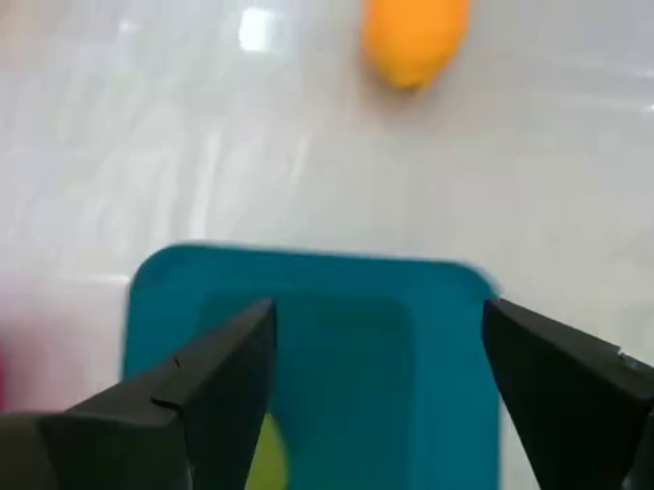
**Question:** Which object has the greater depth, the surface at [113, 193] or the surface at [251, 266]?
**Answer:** The surface at [113, 193].

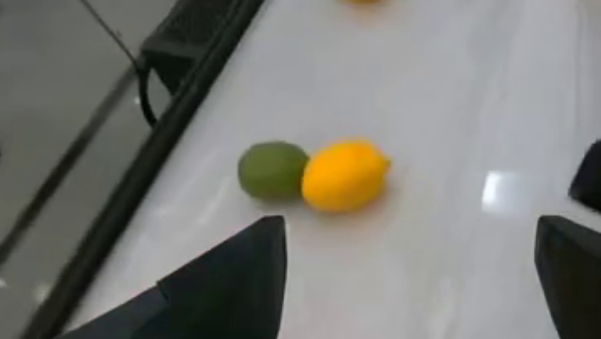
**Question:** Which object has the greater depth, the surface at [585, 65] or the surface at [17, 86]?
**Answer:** The surface at [17, 86].

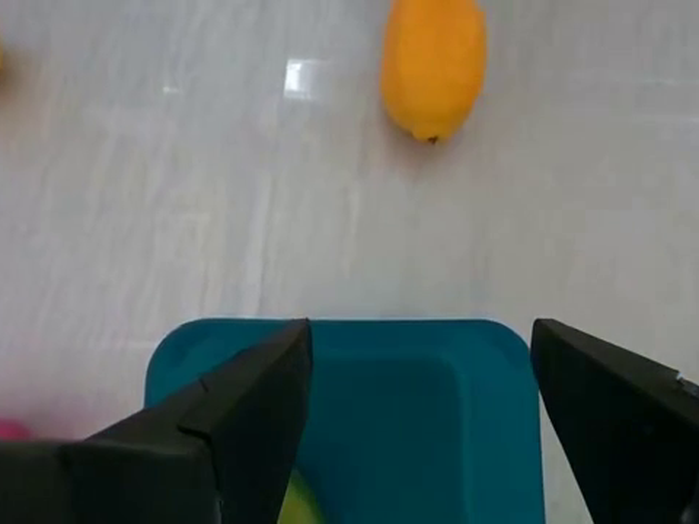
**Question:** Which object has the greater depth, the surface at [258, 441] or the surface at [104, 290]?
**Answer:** The surface at [104, 290].

